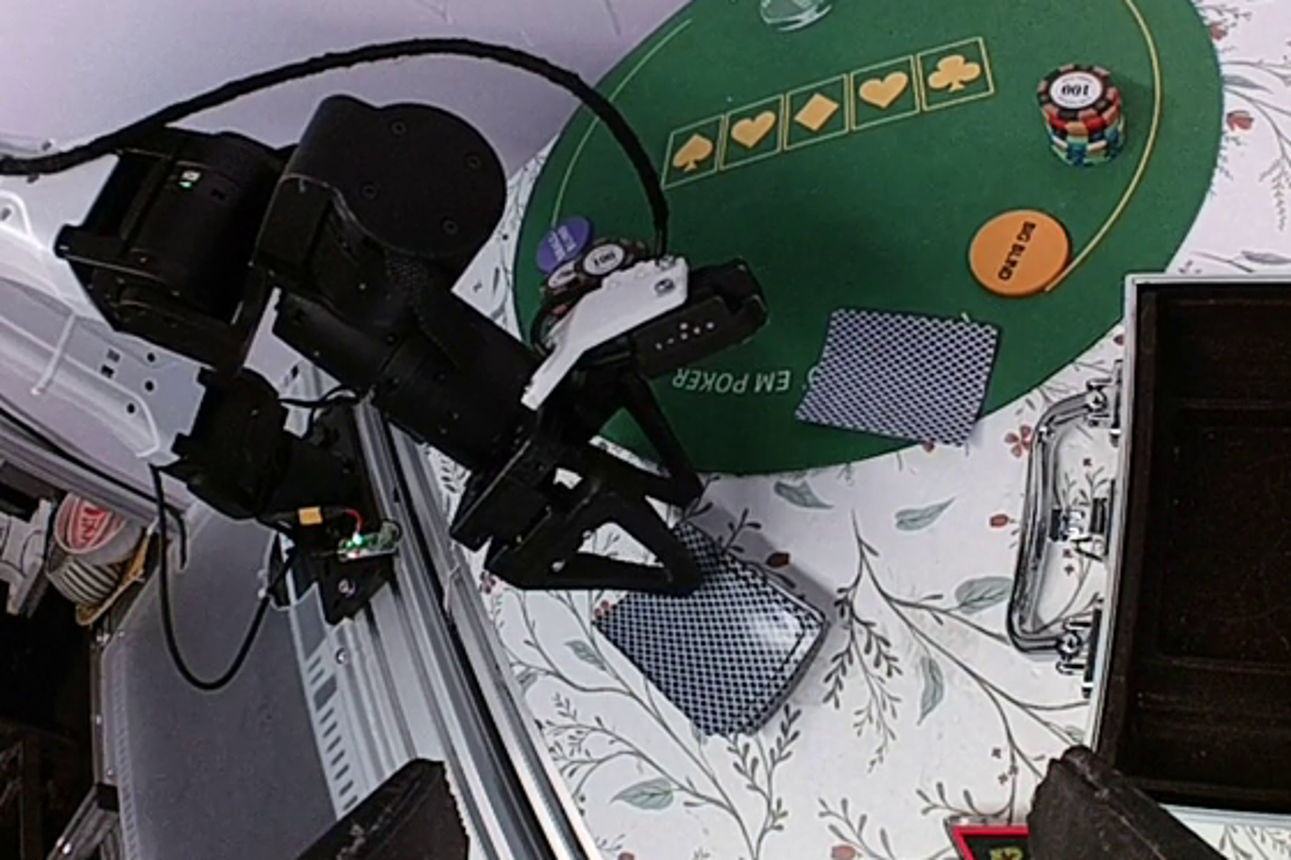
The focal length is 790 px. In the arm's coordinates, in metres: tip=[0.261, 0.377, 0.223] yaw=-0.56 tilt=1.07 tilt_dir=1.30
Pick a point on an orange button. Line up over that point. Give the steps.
Orange button: at (1022, 245)
Where the gripper would land: (1013, 806)
Offset right in the picture ≈ 0.048 m
Offset up in the picture ≈ 0.243 m
Picture right, in the arm's axes = (cos(yaw), sin(yaw)) = (cos(-0.56), sin(-0.56)) = (0.847, -0.531)
Picture up, in the arm's axes = (-sin(yaw), cos(yaw)) = (0.531, 0.847)
Move = offset right × picture right + offset up × picture up = 0.048 × (0.847, -0.531) + 0.243 × (0.531, 0.847) = (0.170, 0.180) m
Target = tip + move = (0.261, 0.377) + (0.170, 0.180) = (0.431, 0.557) m
Distance to move = √(0.170² + 0.180²) = 0.248 m
Lined up to begin with (within 0.02 m)? 0.248 ≥ 0.02, so no
